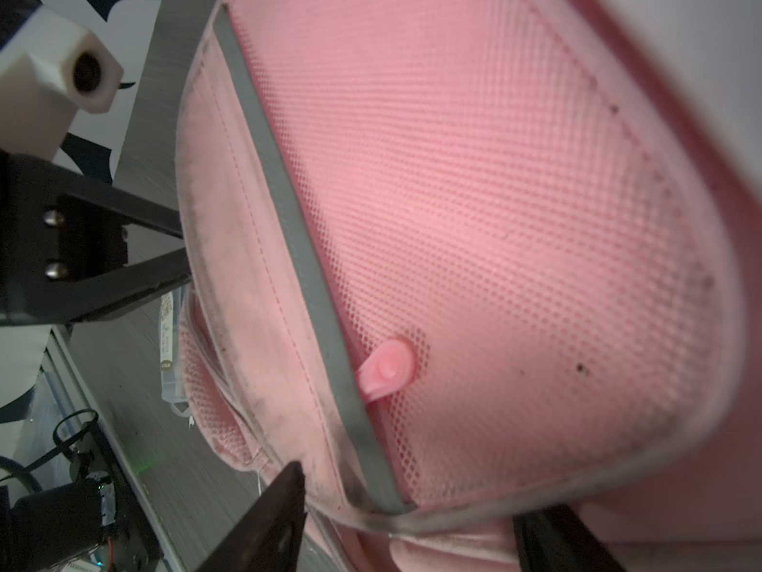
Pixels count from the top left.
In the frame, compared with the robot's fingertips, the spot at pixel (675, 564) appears lower.
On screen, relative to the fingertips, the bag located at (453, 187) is higher.
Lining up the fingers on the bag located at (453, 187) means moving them 1 centimetre to the right and 7 centimetres up.
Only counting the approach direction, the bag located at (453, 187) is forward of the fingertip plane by 1 centimetre.
